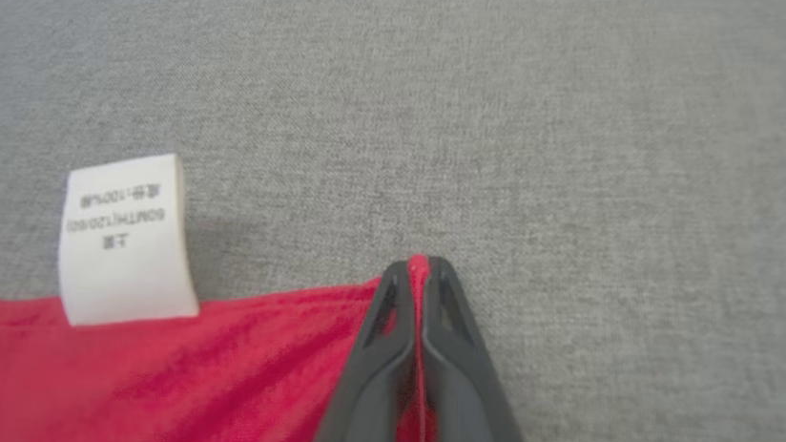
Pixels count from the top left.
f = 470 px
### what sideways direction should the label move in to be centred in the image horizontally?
right

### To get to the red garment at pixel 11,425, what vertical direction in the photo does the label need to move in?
down

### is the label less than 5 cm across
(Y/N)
Y

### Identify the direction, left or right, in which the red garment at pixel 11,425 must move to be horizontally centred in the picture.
right

